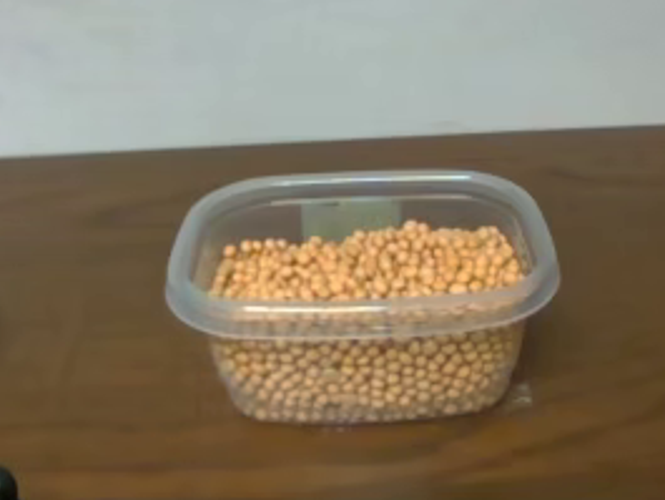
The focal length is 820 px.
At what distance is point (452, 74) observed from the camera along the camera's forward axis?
0.594m

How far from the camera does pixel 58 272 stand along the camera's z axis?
1.576 ft

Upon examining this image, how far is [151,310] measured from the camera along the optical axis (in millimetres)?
440

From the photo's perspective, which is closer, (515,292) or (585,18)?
(515,292)

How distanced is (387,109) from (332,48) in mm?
60

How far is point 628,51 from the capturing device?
58.7 centimetres

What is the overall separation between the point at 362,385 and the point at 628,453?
113 mm

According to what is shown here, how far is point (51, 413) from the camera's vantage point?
37.4cm

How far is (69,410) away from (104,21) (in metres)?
0.304

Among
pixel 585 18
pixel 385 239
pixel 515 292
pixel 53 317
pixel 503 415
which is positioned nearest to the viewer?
pixel 515 292

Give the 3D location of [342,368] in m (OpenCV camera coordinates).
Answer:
(0.005, 0.047, 0.323)

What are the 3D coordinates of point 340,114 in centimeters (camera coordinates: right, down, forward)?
(0.8, -10.0, 60.9)

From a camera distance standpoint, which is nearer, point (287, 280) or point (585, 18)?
point (287, 280)

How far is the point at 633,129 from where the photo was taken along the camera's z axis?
0.607 meters

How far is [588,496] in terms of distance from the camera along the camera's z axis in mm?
305

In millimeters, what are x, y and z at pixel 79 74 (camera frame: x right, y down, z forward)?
(-174, -122, 592)

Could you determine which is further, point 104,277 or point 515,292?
point 104,277

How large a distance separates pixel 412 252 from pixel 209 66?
280 millimetres

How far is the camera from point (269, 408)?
0.346 metres

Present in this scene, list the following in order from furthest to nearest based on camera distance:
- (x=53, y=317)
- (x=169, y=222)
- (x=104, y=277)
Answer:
(x=169, y=222) → (x=104, y=277) → (x=53, y=317)

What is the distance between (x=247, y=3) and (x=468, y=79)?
16.5 centimetres

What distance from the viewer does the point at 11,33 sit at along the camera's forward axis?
0.578m

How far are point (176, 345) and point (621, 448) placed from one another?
0.708 ft
